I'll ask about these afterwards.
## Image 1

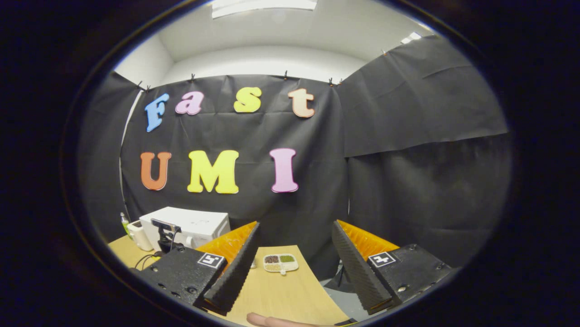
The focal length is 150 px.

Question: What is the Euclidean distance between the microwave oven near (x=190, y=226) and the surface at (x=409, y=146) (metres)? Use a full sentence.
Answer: The Euclidean distance from the microwave oven near (x=190, y=226) to the surface at (x=409, y=146) measures 1.065 metres.

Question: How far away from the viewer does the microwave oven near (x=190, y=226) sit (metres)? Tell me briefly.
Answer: The microwave oven near (x=190, y=226) sits 0.458 metres from the camera.

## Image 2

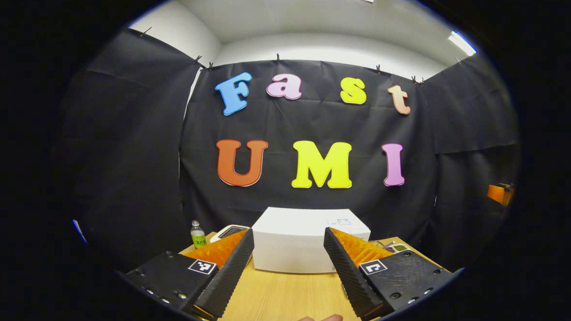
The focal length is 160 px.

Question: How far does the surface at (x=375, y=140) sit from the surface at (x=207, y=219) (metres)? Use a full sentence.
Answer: The vector from the surface at (x=207, y=219) to the surface at (x=375, y=140) has a length of 1.205 metres.

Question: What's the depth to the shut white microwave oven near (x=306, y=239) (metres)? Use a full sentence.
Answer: The depth at the shut white microwave oven near (x=306, y=239) is 0.414 metres.

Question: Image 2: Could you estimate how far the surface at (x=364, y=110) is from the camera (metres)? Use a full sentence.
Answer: Along the camera's viewing axis, the surface at (x=364, y=110) is 0.871 metres out.

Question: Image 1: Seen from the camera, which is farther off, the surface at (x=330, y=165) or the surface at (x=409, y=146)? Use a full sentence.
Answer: As for the surface at (x=330, y=165) and the surface at (x=409, y=146), the farther away is the surface at (x=330, y=165).

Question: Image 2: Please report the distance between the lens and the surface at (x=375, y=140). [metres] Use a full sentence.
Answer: The distance from the camera to the surface at (x=375, y=140) is 0.840 metres.

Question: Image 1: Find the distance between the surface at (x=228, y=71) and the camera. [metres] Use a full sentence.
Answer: The range from the camera to the surface at (x=228, y=71) is 0.896 metres.

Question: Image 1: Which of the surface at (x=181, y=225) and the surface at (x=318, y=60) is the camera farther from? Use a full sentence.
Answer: When the surface at (x=181, y=225) and the surface at (x=318, y=60) are compared by camera distance, the farther is the surface at (x=318, y=60).

